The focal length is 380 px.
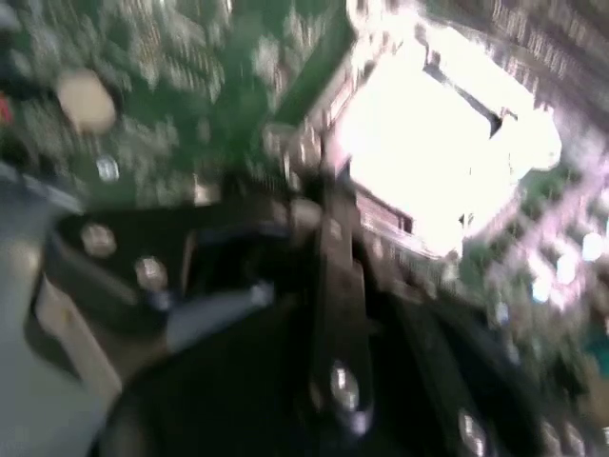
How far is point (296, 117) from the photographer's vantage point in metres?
0.144

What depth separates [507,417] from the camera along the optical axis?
0.272ft

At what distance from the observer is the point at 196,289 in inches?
3.91

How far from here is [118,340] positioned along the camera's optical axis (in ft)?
0.233

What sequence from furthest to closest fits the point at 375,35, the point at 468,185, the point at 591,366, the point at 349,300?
the point at 591,366 > the point at 468,185 > the point at 375,35 > the point at 349,300

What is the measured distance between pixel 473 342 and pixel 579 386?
0.468 feet

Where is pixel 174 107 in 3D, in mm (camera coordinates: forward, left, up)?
(143, 49, 45)

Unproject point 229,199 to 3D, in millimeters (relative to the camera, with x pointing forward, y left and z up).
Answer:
(109, 21, 8)

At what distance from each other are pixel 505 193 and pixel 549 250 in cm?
4.2

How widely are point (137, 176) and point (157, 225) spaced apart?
8.1cm

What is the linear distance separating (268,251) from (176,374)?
54 mm

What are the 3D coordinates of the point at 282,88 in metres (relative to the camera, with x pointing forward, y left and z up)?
(0.139, 0.008, 0.051)

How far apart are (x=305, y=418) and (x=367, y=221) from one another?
0.354 feet

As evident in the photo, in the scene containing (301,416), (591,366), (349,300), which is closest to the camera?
(301,416)

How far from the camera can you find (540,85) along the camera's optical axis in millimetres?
136

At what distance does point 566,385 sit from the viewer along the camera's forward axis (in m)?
0.197

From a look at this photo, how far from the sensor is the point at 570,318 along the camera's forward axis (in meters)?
0.194

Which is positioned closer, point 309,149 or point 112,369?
point 112,369

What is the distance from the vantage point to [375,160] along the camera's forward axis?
144 mm

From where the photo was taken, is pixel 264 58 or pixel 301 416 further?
pixel 264 58

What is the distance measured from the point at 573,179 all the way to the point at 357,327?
13.2 cm

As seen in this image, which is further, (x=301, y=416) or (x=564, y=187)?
(x=564, y=187)

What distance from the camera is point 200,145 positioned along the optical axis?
150 mm
